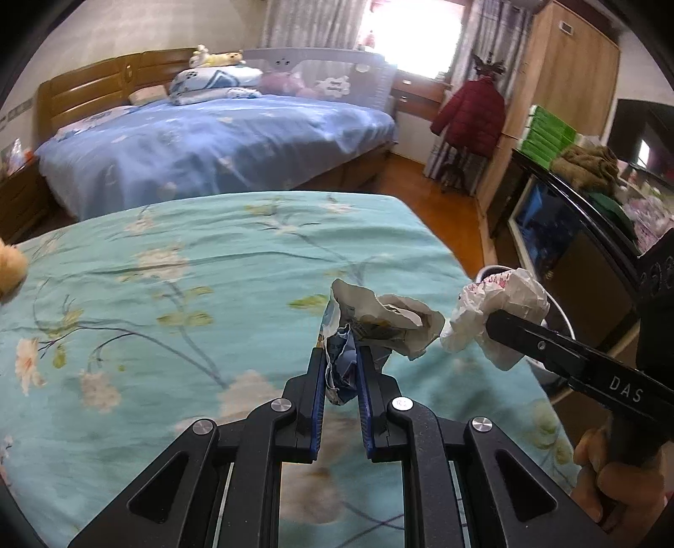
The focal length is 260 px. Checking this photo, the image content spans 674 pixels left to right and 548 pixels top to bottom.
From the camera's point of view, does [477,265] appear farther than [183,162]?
Yes

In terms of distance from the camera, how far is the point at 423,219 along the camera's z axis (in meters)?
1.497

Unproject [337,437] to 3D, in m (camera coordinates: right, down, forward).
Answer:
(-0.003, 0.092, 0.144)

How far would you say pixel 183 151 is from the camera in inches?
14.23

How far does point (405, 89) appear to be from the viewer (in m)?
1.861

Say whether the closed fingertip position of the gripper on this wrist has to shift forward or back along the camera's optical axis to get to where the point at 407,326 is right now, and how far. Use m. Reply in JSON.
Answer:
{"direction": "back", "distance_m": 0.021}

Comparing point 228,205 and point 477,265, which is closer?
point 228,205

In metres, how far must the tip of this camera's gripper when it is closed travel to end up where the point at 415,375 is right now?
0.085

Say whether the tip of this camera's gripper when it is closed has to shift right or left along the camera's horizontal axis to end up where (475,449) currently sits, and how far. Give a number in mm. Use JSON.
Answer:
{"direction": "right", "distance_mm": 37}

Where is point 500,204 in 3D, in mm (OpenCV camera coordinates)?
(921, -490, 1244)

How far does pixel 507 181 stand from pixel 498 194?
14.1 centimetres

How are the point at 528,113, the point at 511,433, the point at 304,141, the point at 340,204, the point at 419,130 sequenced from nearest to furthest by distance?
the point at 511,433, the point at 340,204, the point at 304,141, the point at 528,113, the point at 419,130

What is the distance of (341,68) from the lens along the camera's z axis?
1393 mm

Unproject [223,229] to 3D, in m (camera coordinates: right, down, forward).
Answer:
(-0.131, -0.067, 0.266)

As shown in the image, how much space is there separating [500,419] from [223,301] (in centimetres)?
25.0

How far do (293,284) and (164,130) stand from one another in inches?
18.30

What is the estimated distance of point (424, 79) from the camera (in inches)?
68.31

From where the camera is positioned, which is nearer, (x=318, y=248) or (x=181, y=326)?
(x=181, y=326)

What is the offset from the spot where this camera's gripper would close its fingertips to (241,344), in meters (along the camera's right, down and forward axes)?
(-0.073, 0.005, 0.047)

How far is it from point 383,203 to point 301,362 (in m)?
0.288

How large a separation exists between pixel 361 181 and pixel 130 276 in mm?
1436

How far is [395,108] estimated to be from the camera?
6.585 ft

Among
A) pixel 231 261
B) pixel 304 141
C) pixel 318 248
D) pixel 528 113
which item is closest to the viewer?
pixel 231 261

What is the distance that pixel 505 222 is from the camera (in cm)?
111.1

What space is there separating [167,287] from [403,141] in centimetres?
264.3

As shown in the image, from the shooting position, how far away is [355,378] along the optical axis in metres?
0.109

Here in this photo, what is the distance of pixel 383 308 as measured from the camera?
0.110 m
